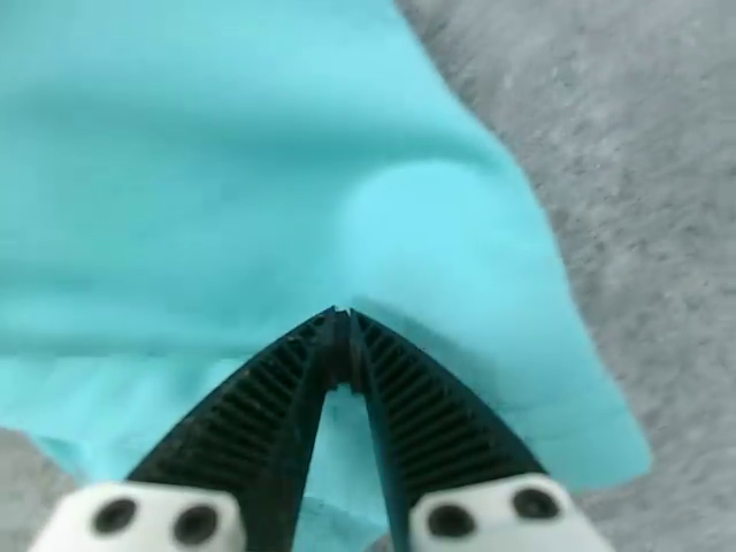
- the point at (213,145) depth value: 12.9 cm
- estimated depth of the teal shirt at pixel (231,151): 13.0 cm
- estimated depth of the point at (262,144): 12.9 cm
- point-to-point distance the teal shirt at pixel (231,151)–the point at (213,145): 0.5 cm
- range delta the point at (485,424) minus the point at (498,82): -3.9 cm
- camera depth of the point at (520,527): 7.2 cm
